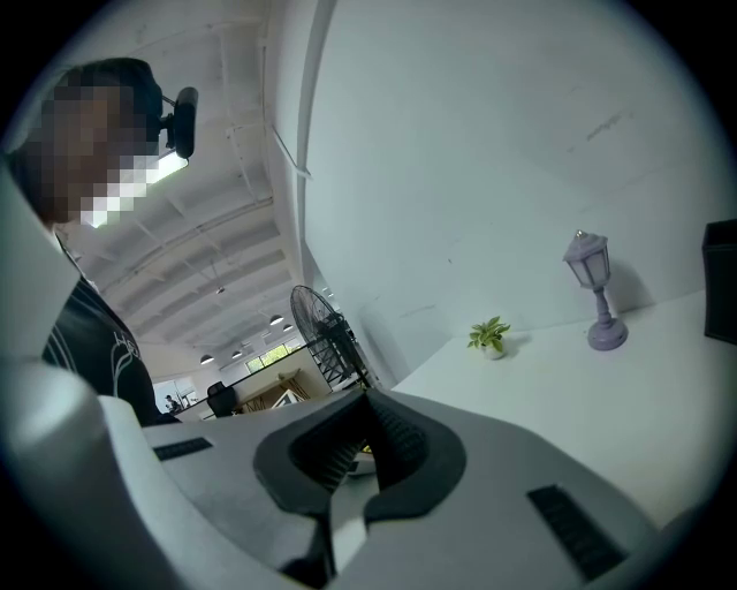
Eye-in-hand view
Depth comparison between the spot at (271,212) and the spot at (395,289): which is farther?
spot at (271,212)
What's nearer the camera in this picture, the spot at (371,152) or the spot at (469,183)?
spot at (469,183)
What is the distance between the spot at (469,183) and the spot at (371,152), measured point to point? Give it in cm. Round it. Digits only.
39
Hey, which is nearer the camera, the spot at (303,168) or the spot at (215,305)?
spot at (303,168)
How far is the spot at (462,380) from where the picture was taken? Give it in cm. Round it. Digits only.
34
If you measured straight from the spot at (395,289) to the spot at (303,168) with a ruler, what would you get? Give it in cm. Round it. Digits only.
105
